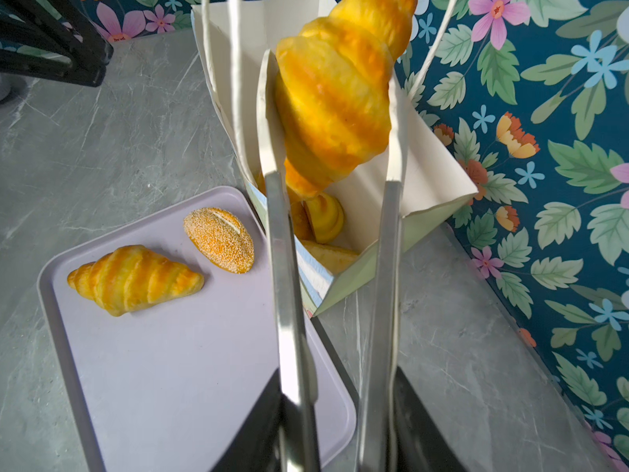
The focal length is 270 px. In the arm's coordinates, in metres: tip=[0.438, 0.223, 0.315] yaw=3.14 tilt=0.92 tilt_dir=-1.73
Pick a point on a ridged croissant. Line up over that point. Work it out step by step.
Ridged croissant: pixel (335, 61)
Where the gripper would land: (332, 379)
Offset right in the picture ≈ -0.005 m
Offset up in the picture ≈ 0.116 m
Picture right, in the arm's axes = (cos(yaw), sin(yaw)) = (cos(3.14), sin(3.14)) = (-1.000, 0.002)
Picture up, in the arm's axes = (-sin(yaw), cos(yaw)) = (-0.002, -1.000)
Move = offset right · picture right + offset up · picture up = -0.005 · (-1.000, 0.002) + 0.116 · (-0.002, -1.000) = (0.005, -0.116) m
New position = tip + move = (0.438, 0.223) + (0.005, -0.116) = (0.443, 0.107) m
Length of the move = √(0.005² + (-0.116)²) = 0.116 m
Lined up before the move (within 0.02 m)? 0.116 ≥ 0.02, so no
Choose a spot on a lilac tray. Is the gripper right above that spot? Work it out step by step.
Lilac tray: pixel (167, 371)
Where the gripper would land: (332, 379)
Offset right in the picture ≈ -0.148 m
Offset up in the picture ≈ -0.003 m
Picture right, in the arm's axes = (cos(yaw), sin(yaw)) = (cos(3.14), sin(3.14)) = (-1.000, 0.002)
Picture up, in the arm's axes = (-sin(yaw), cos(yaw)) = (-0.002, -1.000)
Move = offset right · picture right + offset up · picture up = -0.148 · (-1.000, 0.002) + (-0.003) · (-0.002, -1.000) = (0.148, 0.003) m
New position = tip + move = (0.438, 0.223) + (0.148, 0.003) = (0.586, 0.226) m
Length of the move = √(0.148² + 0.003²) = 0.148 m
Lined up (within 0.02 m)? 0.148 ≥ 0.02, so no
